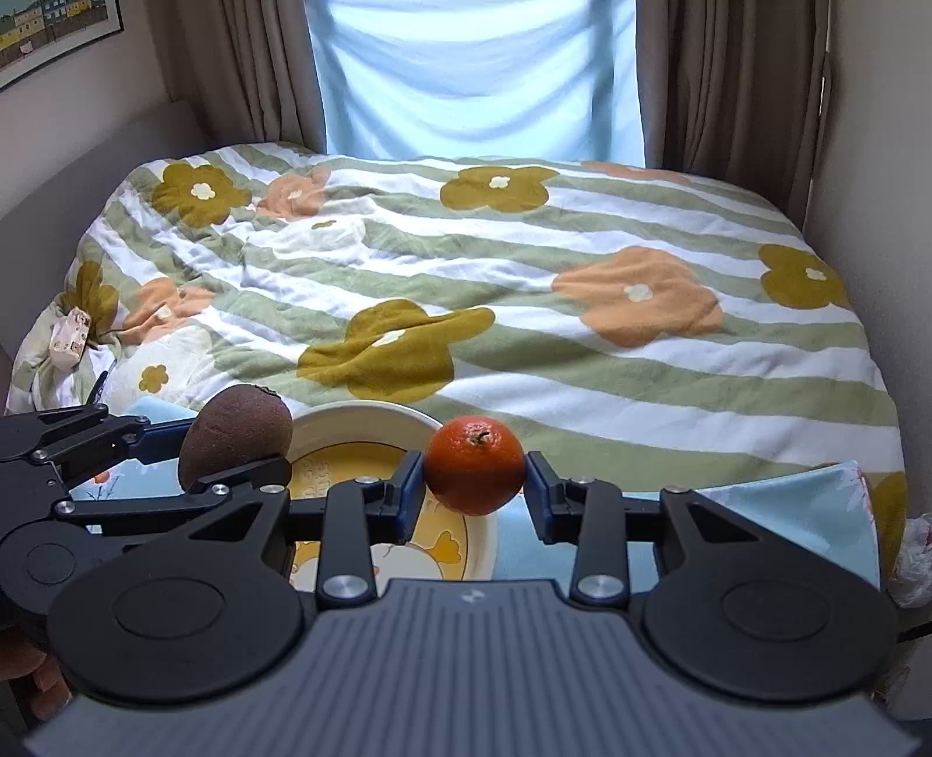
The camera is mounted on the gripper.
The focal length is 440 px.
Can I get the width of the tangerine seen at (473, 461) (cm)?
Around 3.1 centimetres.

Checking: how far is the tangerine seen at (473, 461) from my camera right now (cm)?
Around 12.8 centimetres.

